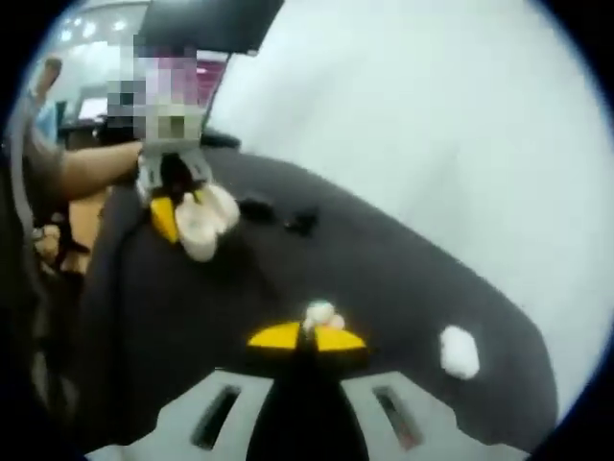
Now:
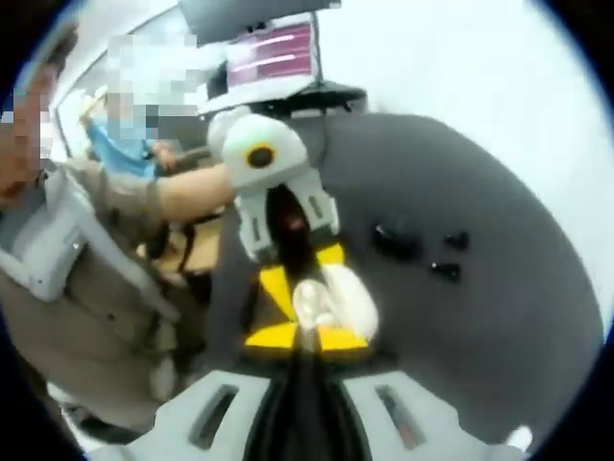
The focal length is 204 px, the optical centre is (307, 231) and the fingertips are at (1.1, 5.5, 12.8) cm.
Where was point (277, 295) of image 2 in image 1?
[162, 214]
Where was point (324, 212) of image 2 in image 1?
[203, 172]
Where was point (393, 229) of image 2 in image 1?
[254, 197]
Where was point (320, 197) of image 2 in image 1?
[202, 164]
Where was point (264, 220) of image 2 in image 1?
[158, 173]
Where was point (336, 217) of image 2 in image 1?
[211, 176]
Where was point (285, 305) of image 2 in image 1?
[167, 221]
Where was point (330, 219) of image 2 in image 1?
[207, 176]
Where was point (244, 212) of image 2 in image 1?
[143, 167]
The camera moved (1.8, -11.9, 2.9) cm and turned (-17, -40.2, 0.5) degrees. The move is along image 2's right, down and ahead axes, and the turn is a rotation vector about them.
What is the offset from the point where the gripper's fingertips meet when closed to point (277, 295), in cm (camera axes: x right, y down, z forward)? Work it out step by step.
In image 1: (162, 214)
Lens distortion: noticeable, but triangulation still works here
Without the rotation = (162, 214) rotated by (17, 40.2, -0.5) degrees = (321, 157)
Parallax in y = 157 - 295 = -138 px
Pixels from centre = 157 - 231 = -74 px
Depth = (focal length * move down - pixels from centre * move ahead) / parallax = (204 * (-11.9) - (-74) * 2.9) / (-138) = (-2427.6 - (-214.6)) / (-138) = -2213 / (-138) = 16.0 cm
Right of the camera: about -2.4 cm
Down from the camera: about 5.2 cm
From the fingertips = (right, down, depth) - fingertips = (-2.4, 5.2, 16.0) - (1.1, 5.5, 12.8) = (-3.5, -0.3, 3.2) cm
Would closing now pinch that exact spot? no
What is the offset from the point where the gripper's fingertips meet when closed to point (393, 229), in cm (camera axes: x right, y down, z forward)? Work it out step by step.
In image 1: (254, 197)
Lens distortion: small
Without the rotation = (254, 197) rotated by (17, 40.2, -0.5) degrees = (408, 121)
Parallax in y = 121 - 229 = -108 px
Pixels from centre = 121 - 231 = -110 px
Depth = (focal length * move down - pixels from centre * move ahead) / parallax = (204 * (-11.9) - (-110) * 2.9) / (-108) = (-2427.6 - (-319)) / (-108) = -2108.6 / (-108) = 19.5 cm
Right of the camera: about 8.8 cm
Down from the camera: about -0.3 cm
From the fingertips = (right, down, depth) - fingertips = (8.8, -0.3, 19.5) - (1.1, 5.5, 12.8) = (7.7, -5.8, 6.7) cm
Would closing now pinch that exact spot? no
